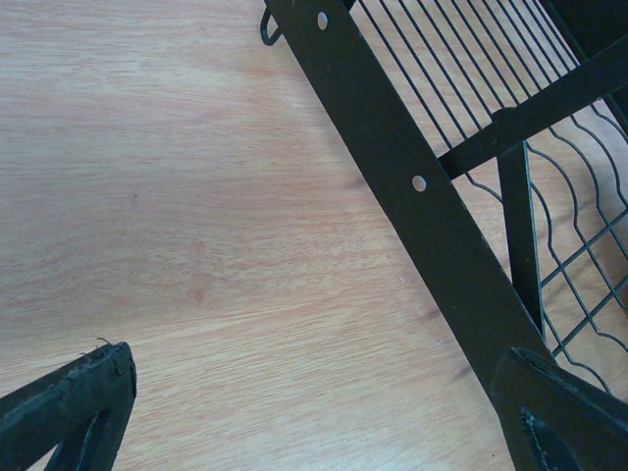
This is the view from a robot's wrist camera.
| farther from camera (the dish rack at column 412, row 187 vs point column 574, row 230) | Point column 574, row 230 |
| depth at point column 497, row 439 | 22.4 centimetres |
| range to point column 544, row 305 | 26.3 centimetres |
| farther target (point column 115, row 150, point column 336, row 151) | Point column 336, row 151 |
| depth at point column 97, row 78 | 19.8 centimetres |
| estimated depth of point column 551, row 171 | 29.4 centimetres |
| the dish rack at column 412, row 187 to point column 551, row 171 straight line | 17.7 centimetres |
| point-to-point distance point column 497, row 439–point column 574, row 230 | 16.5 centimetres |
